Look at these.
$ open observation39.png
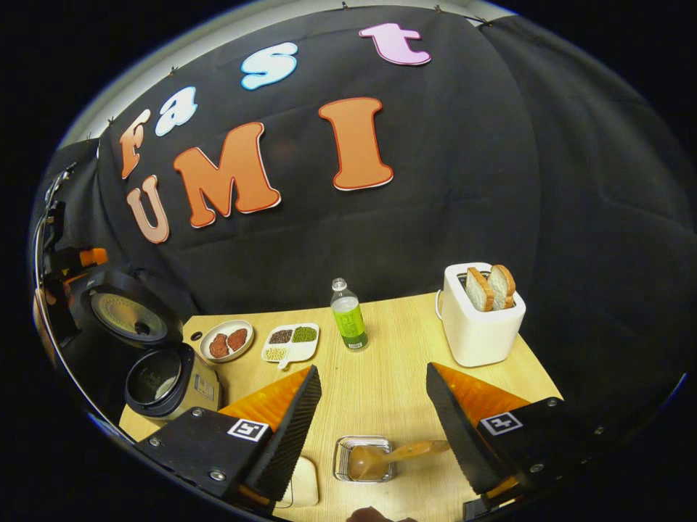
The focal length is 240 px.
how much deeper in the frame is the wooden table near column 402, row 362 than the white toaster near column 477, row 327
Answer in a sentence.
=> The wooden table near column 402, row 362 is more remote from the camera than the white toaster near column 477, row 327 by 0.12 metres.
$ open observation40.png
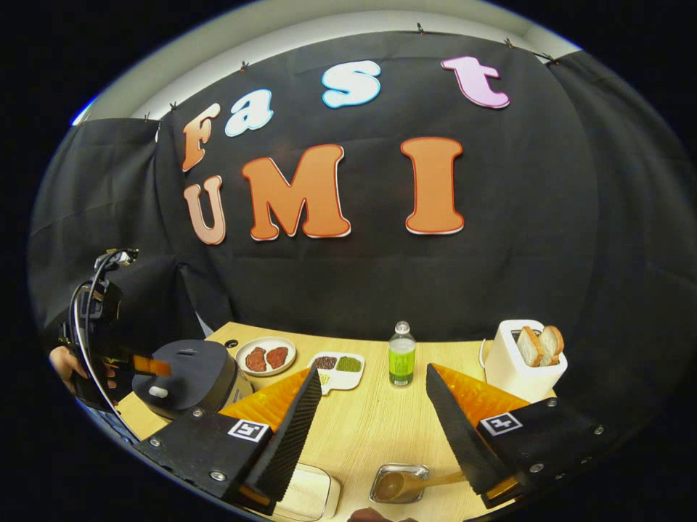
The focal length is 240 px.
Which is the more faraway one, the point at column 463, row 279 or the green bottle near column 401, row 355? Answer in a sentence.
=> For the point at column 463, row 279 versus the green bottle near column 401, row 355, the deeper object is the point at column 463, row 279.
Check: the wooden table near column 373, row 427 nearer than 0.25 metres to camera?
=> No.
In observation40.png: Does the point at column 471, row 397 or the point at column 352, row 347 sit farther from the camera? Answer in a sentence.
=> Out of the point at column 471, row 397 and the point at column 352, row 347, the one further from the camera is the point at column 352, row 347.
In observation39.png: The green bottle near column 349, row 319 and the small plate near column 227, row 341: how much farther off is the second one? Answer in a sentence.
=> The extra depth of the small plate near column 227, row 341 over the green bottle near column 349, row 319 is 0.15 metres.
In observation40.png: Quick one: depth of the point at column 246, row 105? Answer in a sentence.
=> The camera's distance to the point at column 246, row 105 comes out to 0.58 metres.
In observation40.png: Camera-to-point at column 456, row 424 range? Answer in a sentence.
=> The range from the camera to the point at column 456, row 424 is 0.07 metres.
